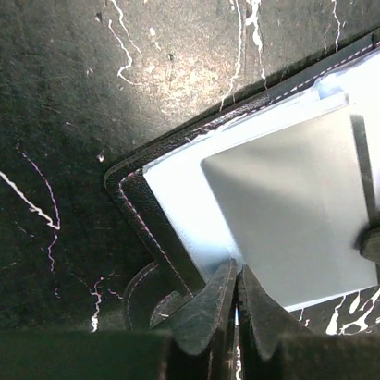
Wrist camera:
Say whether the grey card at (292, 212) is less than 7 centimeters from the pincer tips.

Yes.

